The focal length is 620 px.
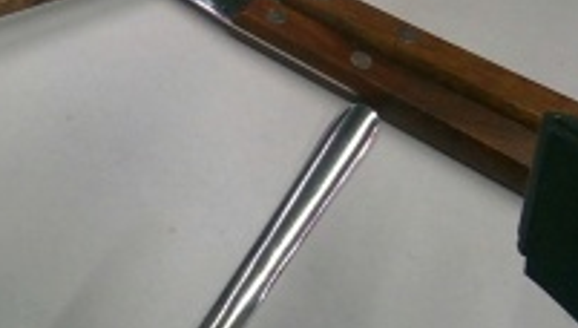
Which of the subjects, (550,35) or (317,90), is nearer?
(317,90)

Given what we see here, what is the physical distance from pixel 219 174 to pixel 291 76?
0.04 metres

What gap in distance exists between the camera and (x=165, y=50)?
171 millimetres

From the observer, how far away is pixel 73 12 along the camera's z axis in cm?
17.0

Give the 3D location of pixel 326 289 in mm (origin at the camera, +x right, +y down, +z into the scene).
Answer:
(7, 27, 146)

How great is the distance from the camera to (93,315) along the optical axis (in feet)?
0.42

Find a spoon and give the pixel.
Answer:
[263, 271]

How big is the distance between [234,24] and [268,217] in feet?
0.20

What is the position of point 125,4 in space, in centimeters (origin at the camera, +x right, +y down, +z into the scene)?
(-4.8, -4.7, 17.6)

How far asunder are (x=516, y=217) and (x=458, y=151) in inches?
0.82

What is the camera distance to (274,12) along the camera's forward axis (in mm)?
179

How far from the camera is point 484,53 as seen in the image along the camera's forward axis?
0.21 m

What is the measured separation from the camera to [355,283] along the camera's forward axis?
148mm

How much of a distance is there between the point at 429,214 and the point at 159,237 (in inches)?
2.66

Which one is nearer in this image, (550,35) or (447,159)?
(447,159)

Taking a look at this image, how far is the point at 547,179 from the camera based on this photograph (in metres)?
0.09

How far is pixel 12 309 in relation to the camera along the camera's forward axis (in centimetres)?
12.2

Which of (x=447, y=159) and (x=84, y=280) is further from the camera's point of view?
(x=447, y=159)
